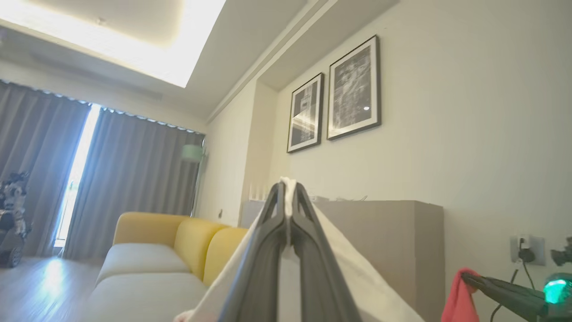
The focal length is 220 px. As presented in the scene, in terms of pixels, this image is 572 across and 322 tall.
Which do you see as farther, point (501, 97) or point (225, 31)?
point (225, 31)

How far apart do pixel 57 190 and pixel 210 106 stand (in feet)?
7.50

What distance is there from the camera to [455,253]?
0.85 metres

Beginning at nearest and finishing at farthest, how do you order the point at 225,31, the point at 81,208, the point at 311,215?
1. the point at 311,215
2. the point at 225,31
3. the point at 81,208

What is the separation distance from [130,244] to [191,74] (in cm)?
207.5

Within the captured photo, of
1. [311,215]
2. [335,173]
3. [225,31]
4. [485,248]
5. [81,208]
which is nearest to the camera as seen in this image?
[311,215]

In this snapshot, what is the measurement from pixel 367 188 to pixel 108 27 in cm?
308.5

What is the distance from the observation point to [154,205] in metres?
3.30

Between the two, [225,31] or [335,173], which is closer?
[335,173]

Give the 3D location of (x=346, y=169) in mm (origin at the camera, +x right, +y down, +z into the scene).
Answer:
(397, -7, 1420)

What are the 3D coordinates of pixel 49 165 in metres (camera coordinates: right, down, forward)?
(-3.014, -0.065, 2.637)

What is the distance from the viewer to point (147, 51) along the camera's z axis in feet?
8.44

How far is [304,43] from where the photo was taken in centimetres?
179.7

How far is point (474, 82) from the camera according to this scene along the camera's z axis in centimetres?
91.7

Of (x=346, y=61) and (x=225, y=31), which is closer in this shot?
(x=346, y=61)

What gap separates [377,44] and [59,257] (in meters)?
4.08

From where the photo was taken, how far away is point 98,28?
2275 mm

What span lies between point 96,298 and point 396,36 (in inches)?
83.44

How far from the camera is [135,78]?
2.94 m

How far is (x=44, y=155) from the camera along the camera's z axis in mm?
2620

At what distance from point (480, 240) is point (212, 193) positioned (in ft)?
8.66

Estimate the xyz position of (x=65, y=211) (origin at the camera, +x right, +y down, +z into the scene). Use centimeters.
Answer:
(-285.0, 52.4, 269.2)

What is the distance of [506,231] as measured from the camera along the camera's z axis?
0.74 meters
